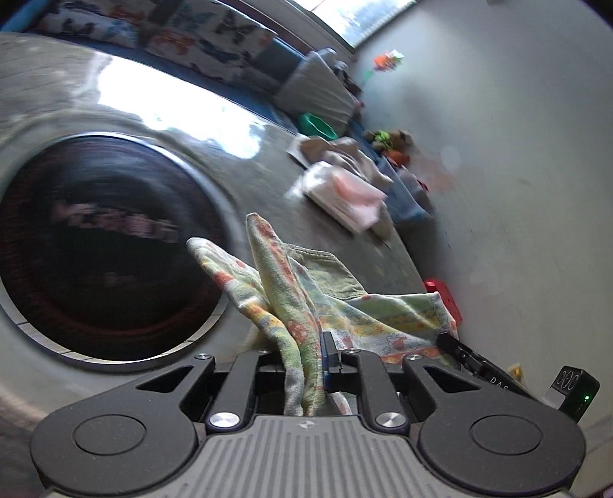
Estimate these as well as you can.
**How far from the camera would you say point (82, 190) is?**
177 millimeters

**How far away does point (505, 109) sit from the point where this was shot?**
1370 millimeters

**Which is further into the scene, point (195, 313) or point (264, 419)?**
Point (195, 313)

